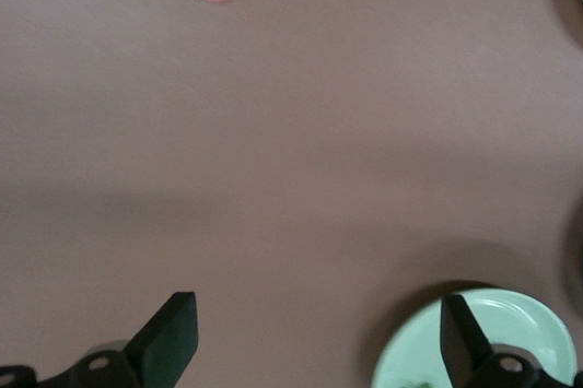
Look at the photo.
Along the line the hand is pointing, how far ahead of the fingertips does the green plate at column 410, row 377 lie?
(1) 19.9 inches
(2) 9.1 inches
2
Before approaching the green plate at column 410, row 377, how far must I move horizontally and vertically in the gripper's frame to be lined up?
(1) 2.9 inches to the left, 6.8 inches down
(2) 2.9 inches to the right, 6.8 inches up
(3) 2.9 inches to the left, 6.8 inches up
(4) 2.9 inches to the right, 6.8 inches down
4
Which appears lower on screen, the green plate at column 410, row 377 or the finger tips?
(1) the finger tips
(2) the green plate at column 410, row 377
2
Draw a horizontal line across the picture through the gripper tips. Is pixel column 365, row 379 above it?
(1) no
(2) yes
1
